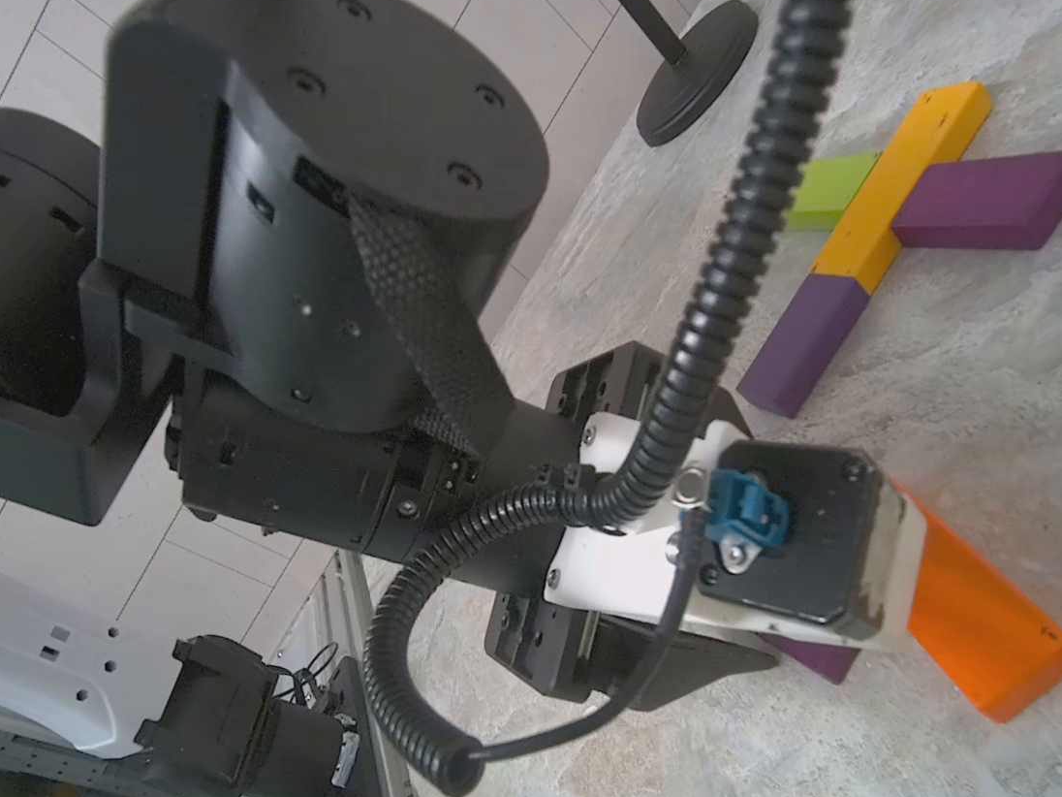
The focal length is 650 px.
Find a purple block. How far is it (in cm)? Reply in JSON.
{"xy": [978, 202], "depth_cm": 25.4}
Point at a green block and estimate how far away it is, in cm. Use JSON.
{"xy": [829, 185], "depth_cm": 33.2}
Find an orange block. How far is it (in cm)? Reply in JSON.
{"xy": [1004, 650], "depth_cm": 18.1}
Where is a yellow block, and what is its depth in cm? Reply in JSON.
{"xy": [939, 129], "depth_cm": 28.8}
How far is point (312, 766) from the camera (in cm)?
46.0
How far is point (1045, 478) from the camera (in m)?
0.21
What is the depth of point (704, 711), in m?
0.27
